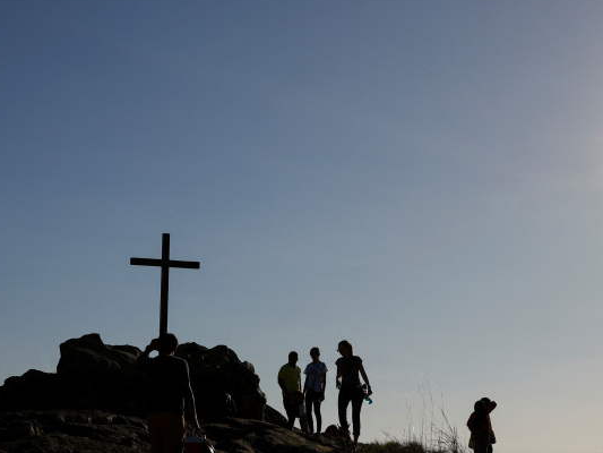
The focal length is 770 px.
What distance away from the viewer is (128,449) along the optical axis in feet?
42.1

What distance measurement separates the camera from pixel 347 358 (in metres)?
14.9

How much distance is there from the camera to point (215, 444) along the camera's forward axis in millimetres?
14413

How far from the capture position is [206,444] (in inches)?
364

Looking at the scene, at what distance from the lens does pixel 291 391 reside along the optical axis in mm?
18744

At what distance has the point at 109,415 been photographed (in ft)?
47.9

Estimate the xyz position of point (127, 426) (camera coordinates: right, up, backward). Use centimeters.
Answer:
(-327, -375, -1415)

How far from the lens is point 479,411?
15308 mm

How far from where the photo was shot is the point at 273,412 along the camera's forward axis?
19825 mm

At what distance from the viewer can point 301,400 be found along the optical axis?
1885cm
